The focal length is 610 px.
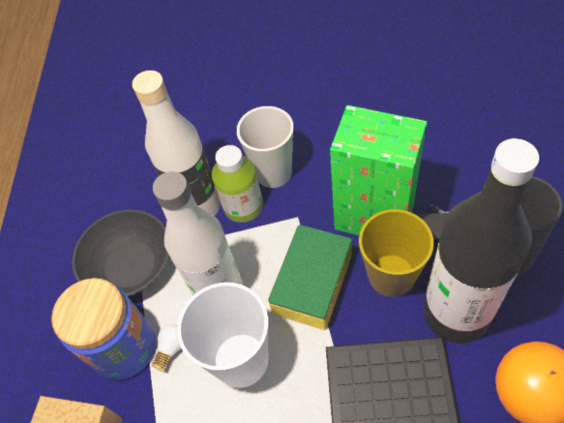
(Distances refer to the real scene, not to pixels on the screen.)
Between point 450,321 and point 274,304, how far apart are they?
0.191m

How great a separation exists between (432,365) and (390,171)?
0.213 meters

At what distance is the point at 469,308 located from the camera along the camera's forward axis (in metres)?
0.585

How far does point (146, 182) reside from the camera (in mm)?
830

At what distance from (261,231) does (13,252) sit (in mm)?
324

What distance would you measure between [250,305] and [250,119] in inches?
9.71

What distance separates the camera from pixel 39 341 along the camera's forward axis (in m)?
0.725

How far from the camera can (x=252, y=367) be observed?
60.5 centimetres

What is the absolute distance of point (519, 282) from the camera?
0.701m

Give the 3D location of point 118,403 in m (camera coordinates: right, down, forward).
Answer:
(-0.181, 0.212, 0.677)

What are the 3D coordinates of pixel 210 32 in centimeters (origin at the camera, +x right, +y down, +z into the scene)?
(-11.4, -28.5, 97.0)

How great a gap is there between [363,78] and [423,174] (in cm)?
18.7

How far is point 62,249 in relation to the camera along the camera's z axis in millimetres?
788

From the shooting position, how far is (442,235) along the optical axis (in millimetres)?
543

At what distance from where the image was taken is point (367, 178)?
0.642 meters

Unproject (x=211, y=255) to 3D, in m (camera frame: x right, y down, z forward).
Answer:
(-0.070, 0.043, 0.604)

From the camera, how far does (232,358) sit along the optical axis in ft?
2.248
